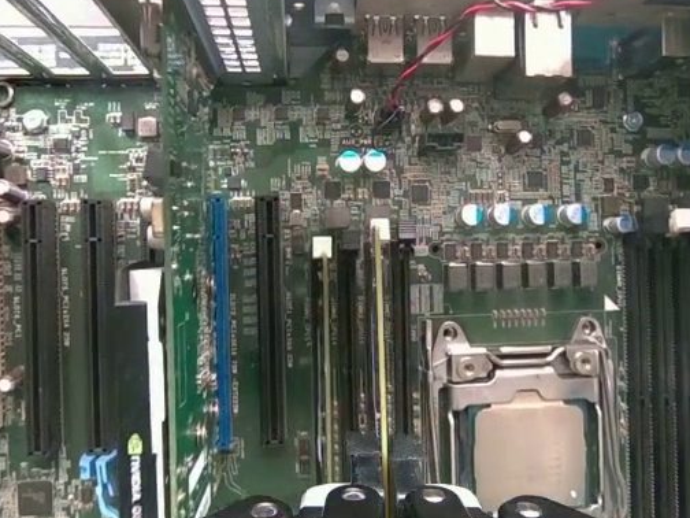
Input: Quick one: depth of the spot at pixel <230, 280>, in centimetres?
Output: 20.3
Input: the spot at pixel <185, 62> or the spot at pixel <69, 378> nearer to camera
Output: spot at pixel <185, 62>
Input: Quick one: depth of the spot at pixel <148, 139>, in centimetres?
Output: 20.0
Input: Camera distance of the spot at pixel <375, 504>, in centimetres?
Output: 11.3
